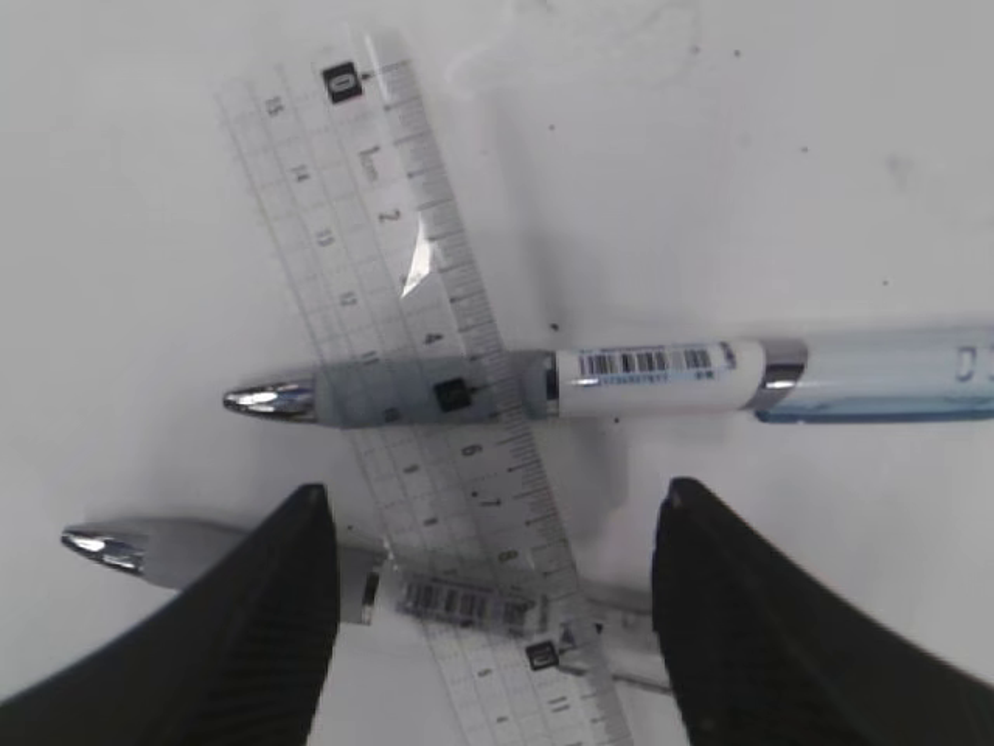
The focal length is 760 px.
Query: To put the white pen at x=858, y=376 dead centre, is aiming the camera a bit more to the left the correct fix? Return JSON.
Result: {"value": "no"}
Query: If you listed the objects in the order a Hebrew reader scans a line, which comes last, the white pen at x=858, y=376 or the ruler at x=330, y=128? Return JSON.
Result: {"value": "the ruler"}
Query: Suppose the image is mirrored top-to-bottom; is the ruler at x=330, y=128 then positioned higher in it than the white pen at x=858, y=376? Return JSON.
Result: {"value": "no"}
